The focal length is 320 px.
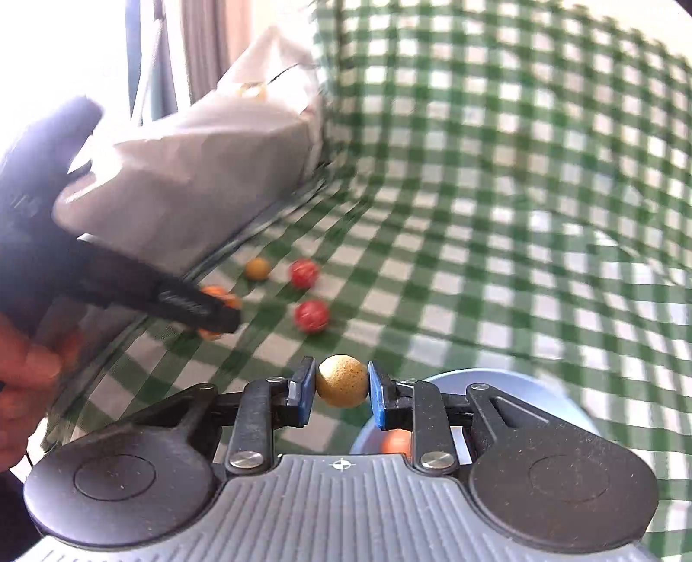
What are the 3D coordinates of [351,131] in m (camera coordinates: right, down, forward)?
(0.020, -0.290, 0.548)

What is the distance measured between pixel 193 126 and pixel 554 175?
0.545 m

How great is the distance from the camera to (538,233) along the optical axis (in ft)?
1.365

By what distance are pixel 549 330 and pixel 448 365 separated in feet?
0.444

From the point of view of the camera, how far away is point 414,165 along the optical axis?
20.18 inches

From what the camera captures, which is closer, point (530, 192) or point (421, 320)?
point (421, 320)

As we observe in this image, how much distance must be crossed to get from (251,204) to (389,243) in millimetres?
187

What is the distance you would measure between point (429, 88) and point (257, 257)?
41.3 centimetres

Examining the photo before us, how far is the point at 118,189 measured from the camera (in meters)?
0.243

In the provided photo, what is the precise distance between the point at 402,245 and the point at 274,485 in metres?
0.383

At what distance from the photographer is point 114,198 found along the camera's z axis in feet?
0.789

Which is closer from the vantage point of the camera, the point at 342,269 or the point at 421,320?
the point at 421,320

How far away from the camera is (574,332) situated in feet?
0.955

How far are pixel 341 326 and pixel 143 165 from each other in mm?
259

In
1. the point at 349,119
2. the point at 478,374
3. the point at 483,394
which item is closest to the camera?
the point at 483,394

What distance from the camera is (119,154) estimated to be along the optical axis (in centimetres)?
25.9

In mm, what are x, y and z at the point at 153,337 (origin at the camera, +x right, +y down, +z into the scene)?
(-181, 46, 274)

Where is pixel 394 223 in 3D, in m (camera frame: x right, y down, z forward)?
(0.076, -0.095, 0.455)

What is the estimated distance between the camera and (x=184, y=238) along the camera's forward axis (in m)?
0.326

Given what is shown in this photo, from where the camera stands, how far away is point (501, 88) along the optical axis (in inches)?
16.52

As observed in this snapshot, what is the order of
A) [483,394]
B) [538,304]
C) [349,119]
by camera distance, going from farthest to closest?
[349,119] > [538,304] > [483,394]

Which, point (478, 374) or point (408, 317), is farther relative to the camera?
point (408, 317)

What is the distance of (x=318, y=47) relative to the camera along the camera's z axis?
0.482 meters
